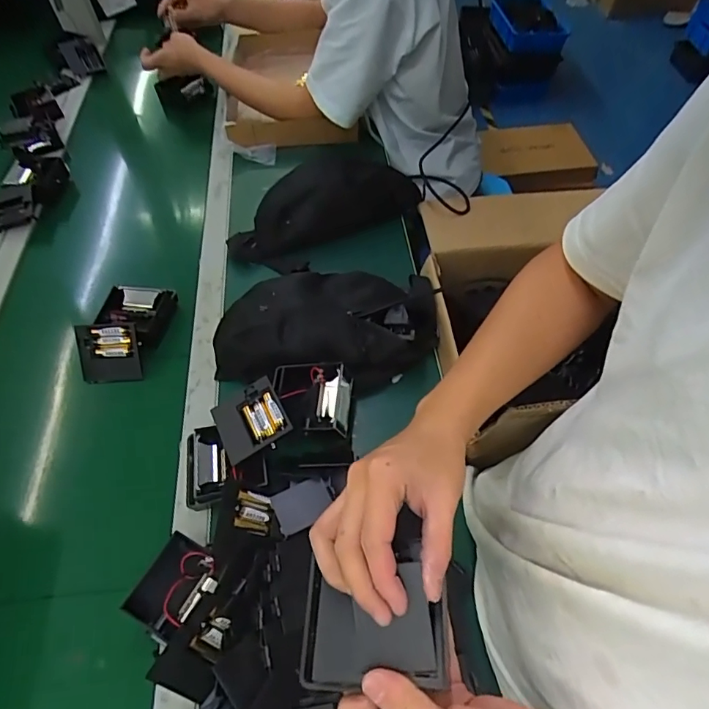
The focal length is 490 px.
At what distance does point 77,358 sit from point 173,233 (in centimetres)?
96.3

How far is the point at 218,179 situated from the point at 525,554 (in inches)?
32.55

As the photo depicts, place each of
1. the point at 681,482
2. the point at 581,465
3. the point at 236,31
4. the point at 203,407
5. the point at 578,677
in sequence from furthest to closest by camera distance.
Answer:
1. the point at 236,31
2. the point at 203,407
3. the point at 581,465
4. the point at 578,677
5. the point at 681,482

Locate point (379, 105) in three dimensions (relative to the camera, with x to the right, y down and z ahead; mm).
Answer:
(44, -445, 876)

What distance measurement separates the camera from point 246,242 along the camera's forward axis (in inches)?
30.81

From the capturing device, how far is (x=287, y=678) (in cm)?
42.0

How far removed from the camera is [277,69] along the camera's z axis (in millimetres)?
1136

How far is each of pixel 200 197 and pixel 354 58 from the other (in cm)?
83.4

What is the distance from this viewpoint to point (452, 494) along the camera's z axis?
1.021 feet

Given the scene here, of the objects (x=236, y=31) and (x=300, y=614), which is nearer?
(x=300, y=614)

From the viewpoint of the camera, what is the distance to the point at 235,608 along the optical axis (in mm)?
447

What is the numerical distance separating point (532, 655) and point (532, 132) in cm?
173.9

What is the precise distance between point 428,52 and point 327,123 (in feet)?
0.73

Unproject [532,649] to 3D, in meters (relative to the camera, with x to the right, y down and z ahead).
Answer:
(0.119, 0.197, 0.327)

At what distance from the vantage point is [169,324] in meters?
0.70

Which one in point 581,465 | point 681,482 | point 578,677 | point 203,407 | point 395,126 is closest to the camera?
point 681,482

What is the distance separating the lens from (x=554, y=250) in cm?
41.6

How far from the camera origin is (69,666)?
2.256 ft

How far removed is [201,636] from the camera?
445mm

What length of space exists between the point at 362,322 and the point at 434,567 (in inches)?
14.71

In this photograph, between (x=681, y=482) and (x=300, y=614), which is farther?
(x=300, y=614)

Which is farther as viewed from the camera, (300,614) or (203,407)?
(203,407)

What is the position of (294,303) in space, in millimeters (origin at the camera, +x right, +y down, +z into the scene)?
(-75, -64, 616)
